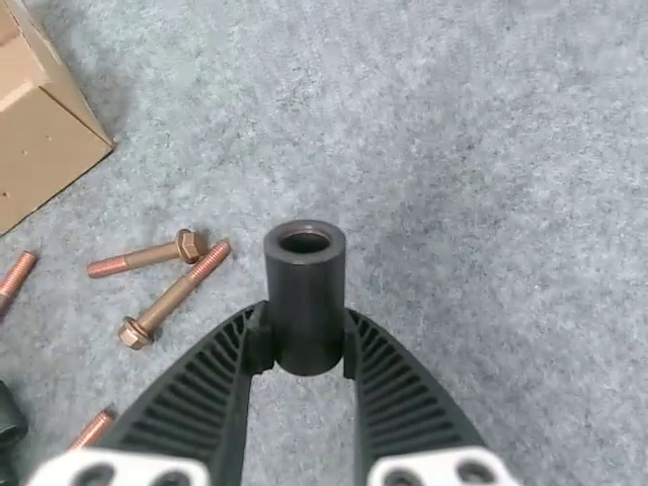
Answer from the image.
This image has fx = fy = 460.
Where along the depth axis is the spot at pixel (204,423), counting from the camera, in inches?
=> About 3 inches.
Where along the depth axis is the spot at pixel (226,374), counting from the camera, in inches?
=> About 4 inches.
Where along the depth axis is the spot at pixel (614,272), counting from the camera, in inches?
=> About 8 inches.
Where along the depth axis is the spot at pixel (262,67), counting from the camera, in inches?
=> About 12 inches.
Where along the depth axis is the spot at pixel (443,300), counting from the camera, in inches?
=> About 9 inches.
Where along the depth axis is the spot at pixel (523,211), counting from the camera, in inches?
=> About 9 inches.
